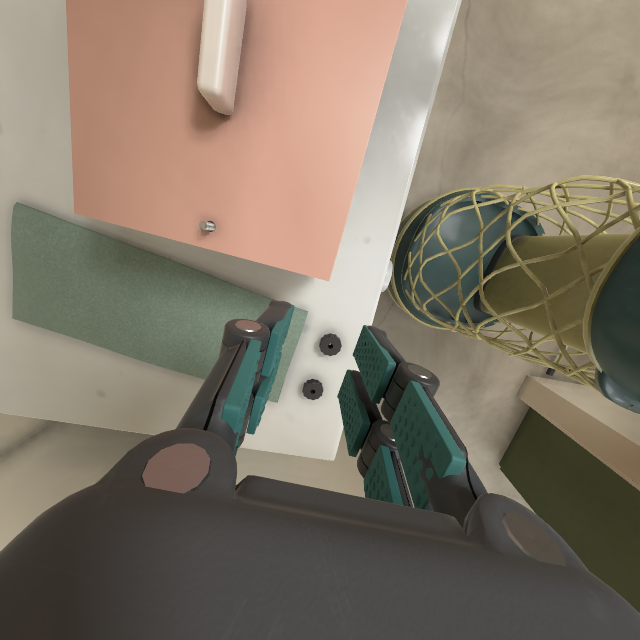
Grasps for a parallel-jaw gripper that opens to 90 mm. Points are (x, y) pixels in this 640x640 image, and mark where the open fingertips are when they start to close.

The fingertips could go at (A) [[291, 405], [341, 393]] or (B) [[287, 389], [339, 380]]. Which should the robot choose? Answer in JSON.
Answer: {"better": "B", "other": "slips"}

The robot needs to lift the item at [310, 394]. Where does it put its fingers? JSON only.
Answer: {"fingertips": [[295, 386], [331, 386]]}

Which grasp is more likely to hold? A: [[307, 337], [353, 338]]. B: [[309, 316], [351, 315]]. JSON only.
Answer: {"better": "A", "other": "misses"}

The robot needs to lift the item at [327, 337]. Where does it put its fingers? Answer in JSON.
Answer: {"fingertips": [[312, 344], [348, 339]]}

